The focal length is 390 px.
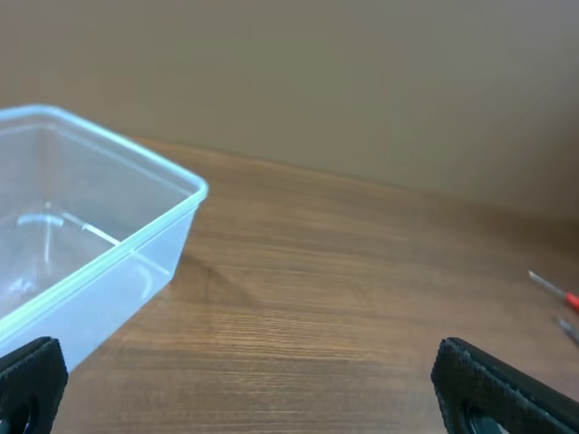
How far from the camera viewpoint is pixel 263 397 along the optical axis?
27.8 centimetres

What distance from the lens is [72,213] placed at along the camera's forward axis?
37.1 cm

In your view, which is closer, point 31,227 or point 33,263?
point 33,263

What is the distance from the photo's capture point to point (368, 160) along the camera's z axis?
70.0 cm

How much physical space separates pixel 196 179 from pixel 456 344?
23.9 centimetres

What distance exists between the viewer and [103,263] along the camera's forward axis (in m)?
0.203

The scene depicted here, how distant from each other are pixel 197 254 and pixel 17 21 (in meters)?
0.387

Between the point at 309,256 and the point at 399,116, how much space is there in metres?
0.339

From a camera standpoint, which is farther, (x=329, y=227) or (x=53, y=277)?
(x=329, y=227)

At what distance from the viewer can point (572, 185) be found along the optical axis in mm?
847

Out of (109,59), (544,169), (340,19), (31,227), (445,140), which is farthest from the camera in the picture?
(544,169)

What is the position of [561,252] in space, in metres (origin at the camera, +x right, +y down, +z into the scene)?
(0.467, 0.062, 0.716)

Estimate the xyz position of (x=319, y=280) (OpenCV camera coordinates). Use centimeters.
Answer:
(3.0, 6.7, 41.9)

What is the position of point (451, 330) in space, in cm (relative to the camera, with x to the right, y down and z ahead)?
(16.7, 11.8, 42.1)

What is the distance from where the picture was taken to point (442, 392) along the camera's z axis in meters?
0.096

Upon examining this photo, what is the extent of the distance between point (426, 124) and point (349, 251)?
1.055 feet

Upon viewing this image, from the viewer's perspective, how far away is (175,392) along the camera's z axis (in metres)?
0.258

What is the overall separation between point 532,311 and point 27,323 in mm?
544

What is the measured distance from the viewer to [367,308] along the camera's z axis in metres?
0.406

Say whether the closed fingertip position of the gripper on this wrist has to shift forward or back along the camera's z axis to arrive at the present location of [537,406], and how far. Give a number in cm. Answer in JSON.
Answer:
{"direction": "back", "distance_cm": 2.8}

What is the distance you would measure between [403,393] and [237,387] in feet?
0.460

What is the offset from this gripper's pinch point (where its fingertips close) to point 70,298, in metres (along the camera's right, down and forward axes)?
(-0.102, 0.007, 0.095)

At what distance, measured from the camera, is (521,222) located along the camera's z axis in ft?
2.591

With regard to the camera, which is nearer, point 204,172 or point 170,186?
point 170,186

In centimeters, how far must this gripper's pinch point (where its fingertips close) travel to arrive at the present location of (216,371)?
20.9

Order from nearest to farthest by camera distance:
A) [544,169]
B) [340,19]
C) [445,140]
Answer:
[340,19]
[445,140]
[544,169]

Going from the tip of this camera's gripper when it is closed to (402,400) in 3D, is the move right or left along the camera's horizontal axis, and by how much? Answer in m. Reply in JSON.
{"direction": "right", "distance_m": 0.099}
